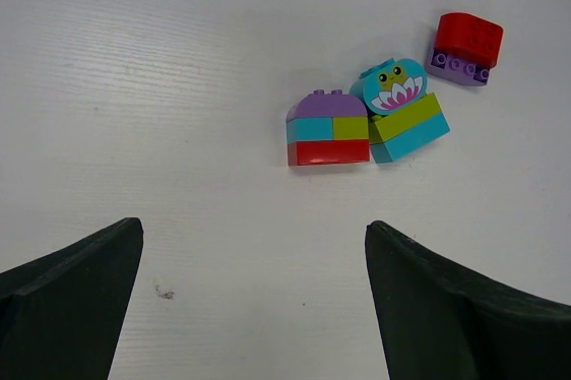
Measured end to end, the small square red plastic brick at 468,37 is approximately 57 mm.
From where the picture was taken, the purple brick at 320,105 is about 322 mm away.
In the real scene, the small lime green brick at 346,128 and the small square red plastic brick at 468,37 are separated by 139 mm, point to point.
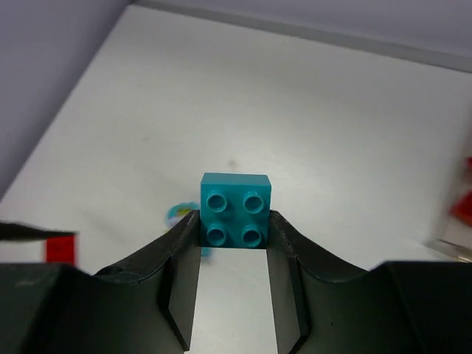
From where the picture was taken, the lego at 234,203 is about 127 mm away.
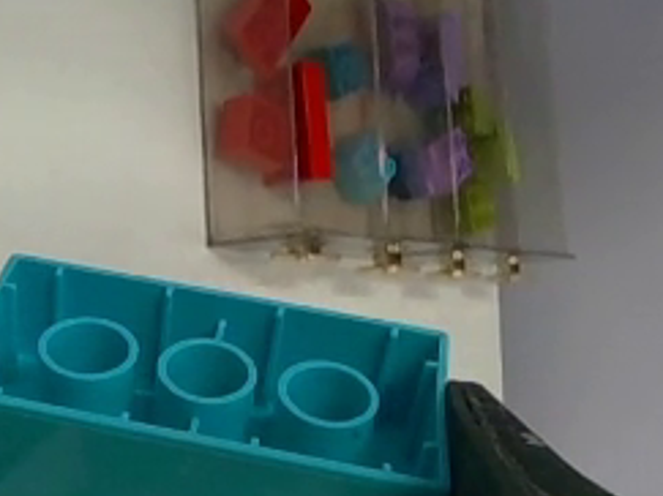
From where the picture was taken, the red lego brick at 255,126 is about 543 mm away.
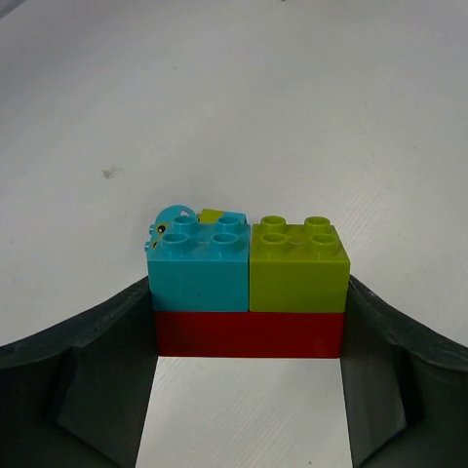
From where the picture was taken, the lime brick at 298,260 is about 117 mm away.
